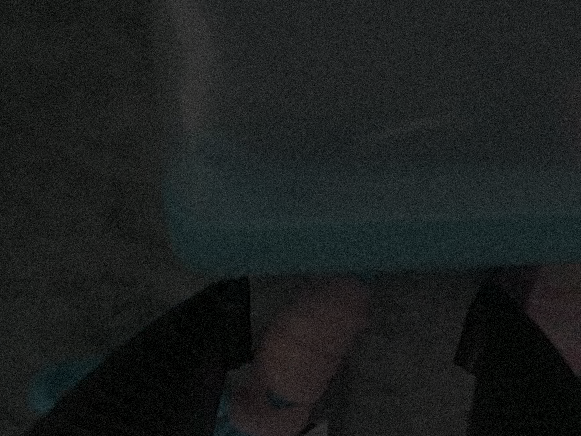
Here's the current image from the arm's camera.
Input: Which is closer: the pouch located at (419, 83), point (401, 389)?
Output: the pouch located at (419, 83)
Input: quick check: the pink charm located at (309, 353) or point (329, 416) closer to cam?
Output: the pink charm located at (309, 353)
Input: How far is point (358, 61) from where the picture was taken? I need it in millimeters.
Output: ~111 mm
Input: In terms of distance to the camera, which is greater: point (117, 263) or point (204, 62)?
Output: point (117, 263)
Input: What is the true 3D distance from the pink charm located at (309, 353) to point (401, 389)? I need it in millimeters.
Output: ~43 mm
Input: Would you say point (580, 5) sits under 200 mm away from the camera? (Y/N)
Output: Y
